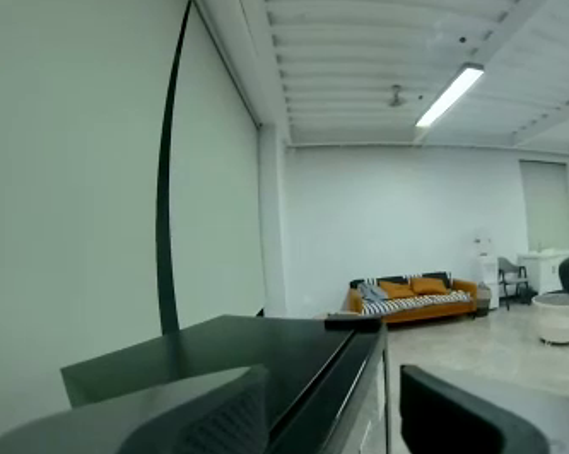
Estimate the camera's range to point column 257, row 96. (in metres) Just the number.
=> 2.35
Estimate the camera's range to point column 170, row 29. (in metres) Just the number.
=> 1.05
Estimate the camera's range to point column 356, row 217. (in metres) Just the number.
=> 3.78
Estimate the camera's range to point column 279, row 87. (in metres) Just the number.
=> 2.62
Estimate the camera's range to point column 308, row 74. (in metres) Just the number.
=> 2.48
